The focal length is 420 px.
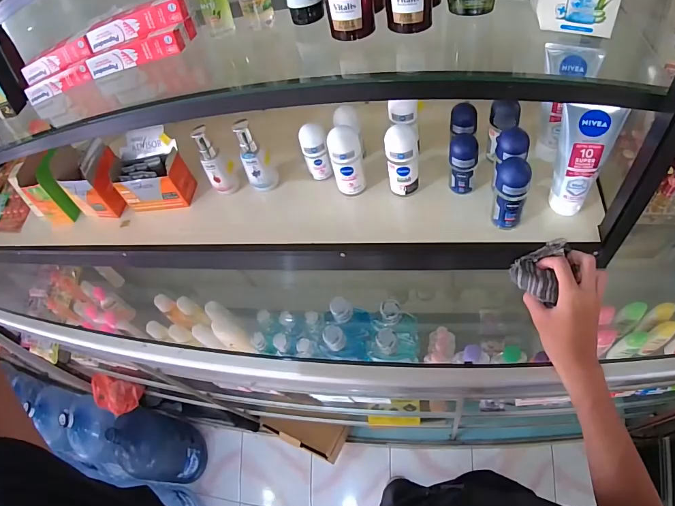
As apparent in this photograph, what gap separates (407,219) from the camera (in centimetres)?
54.1

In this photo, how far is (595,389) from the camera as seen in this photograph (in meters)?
0.369

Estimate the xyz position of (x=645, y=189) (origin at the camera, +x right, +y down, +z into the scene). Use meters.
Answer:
(0.310, -0.067, 0.339)

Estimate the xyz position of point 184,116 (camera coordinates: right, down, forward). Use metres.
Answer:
(-0.226, -0.184, 0.543)

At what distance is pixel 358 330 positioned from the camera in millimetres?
665

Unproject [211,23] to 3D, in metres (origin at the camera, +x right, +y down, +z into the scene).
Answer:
(-0.161, -0.251, 0.412)

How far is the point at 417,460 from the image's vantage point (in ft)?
4.245

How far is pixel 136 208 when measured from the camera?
61.7 centimetres

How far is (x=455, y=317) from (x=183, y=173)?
2.741 ft

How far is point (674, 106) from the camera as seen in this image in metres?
0.257

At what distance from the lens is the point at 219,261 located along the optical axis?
88.3 centimetres

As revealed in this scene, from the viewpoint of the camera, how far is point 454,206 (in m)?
0.521

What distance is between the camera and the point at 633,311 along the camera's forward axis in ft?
1.843

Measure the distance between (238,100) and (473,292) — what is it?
2.840 feet
